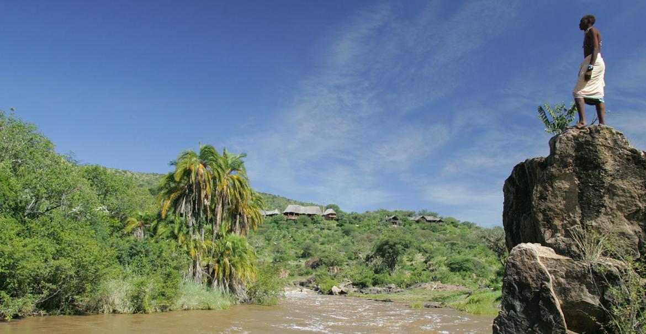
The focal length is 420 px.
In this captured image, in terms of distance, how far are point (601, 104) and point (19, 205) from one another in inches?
797

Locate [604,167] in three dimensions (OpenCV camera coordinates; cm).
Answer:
(481, 0, 714)

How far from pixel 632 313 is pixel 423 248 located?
54204 millimetres

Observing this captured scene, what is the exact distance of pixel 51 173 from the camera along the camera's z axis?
1870 cm

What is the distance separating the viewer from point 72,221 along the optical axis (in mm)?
17781

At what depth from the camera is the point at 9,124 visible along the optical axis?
80.7 ft

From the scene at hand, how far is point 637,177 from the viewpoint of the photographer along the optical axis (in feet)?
22.9

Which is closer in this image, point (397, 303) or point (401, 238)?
point (397, 303)

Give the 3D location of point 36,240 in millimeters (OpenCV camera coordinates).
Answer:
(-9827, 2535, 14320)

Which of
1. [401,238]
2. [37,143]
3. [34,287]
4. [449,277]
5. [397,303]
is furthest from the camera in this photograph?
[401,238]

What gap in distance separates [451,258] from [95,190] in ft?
125

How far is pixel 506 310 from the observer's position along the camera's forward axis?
700 centimetres

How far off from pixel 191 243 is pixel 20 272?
9.99m

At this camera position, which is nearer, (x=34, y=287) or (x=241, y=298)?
(x=34, y=287)

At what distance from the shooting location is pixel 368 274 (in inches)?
1897

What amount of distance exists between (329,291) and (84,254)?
31.3 meters

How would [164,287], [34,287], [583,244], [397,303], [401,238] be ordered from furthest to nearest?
[401,238] → [397,303] → [164,287] → [34,287] → [583,244]

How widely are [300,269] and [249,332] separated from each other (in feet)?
138

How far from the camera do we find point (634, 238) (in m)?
6.83

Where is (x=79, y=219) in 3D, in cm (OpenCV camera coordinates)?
(-1182, 255, 2031)

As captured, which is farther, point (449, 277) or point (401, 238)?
point (401, 238)

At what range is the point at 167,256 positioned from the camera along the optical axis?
65.7ft

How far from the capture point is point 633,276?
6.37 meters
